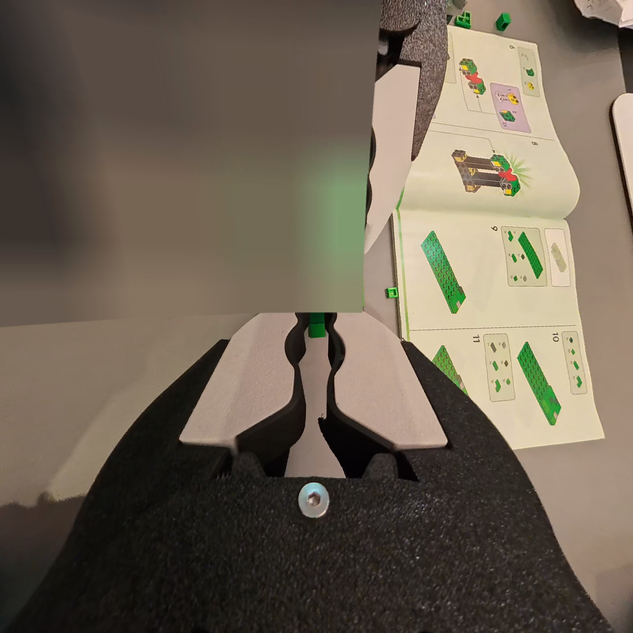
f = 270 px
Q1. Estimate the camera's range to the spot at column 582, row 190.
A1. 26.3 cm

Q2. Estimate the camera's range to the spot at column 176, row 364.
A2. 17.7 cm

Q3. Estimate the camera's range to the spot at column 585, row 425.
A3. 22.6 cm

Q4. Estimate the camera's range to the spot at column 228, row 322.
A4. 18.6 cm

